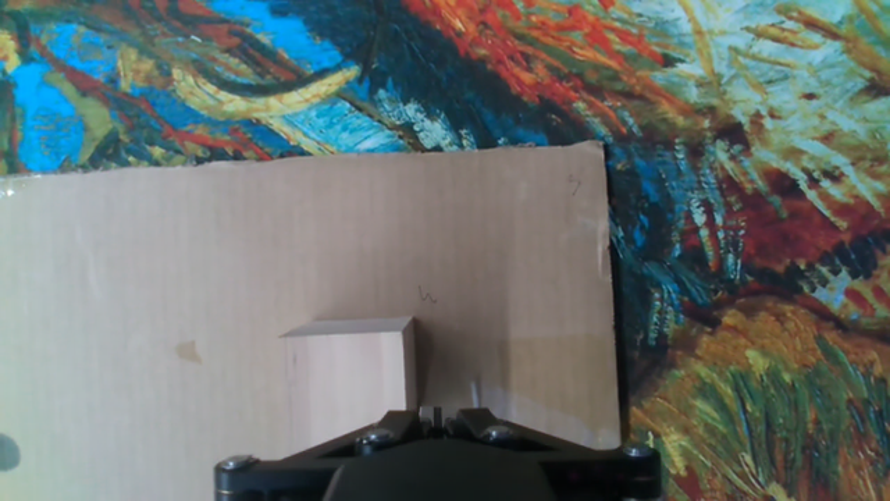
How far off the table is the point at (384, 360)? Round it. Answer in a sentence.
Its height is 6 cm.
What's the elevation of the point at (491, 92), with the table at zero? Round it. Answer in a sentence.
Its height is 0 cm.
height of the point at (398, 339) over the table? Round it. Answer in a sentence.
Its height is 6 cm.
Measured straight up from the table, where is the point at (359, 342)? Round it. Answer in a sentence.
It's 6 cm up.
